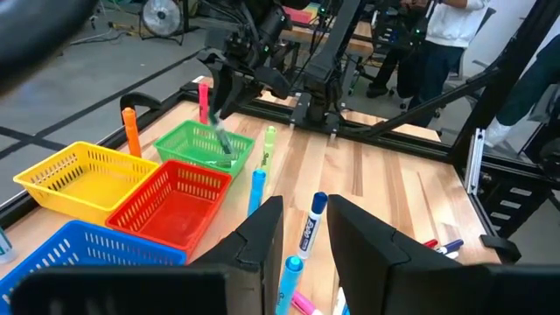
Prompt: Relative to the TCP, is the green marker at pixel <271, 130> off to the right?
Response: no

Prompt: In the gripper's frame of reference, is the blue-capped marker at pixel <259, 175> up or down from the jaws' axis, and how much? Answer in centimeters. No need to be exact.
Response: You'd move 9 centimeters down.

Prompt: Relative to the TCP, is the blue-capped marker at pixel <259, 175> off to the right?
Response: no

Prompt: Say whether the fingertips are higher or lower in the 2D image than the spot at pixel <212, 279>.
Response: In the 2D image, the fingertips appear higher than the spot at pixel <212, 279>.

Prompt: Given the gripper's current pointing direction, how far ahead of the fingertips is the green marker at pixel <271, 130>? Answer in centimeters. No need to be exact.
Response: Estimated 36 centimeters.

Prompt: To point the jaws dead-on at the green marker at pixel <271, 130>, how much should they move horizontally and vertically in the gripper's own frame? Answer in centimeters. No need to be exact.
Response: The gripper should go 3 centimeters left and 6 centimeters down.

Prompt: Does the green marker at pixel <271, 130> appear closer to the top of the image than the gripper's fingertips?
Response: Yes.

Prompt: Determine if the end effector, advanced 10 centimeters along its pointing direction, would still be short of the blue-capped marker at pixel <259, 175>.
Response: yes

